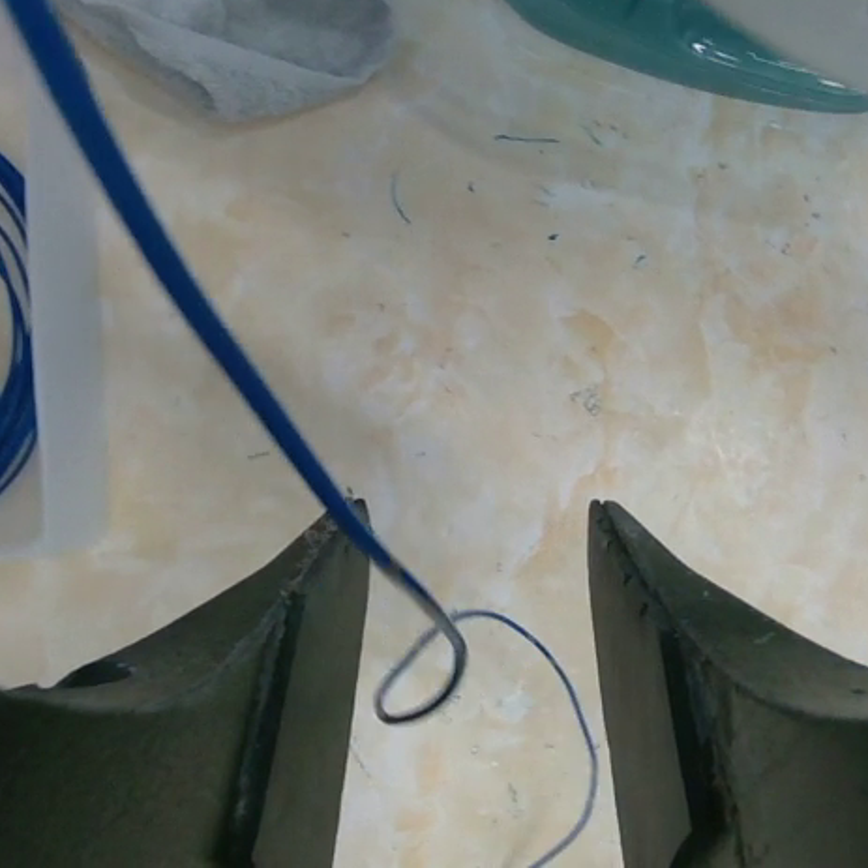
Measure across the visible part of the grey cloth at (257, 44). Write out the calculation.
Actual size: about 9.8 cm
Endpoints: (104, 44), (390, 44)
Size in the image = 390 - 104 = 286 px
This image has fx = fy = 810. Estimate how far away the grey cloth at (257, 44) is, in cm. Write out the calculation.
Depth = focal length * actual size / size in the image = 810 * 9.8 / 286 = 27.8 cm
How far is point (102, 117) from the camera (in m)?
0.280
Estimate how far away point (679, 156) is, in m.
0.315
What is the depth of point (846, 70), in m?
0.097
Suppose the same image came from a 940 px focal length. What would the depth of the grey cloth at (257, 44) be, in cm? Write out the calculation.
Depth = focal length * actual size / size in the image = 940 * 9.8 / 286 = 32.2 cm
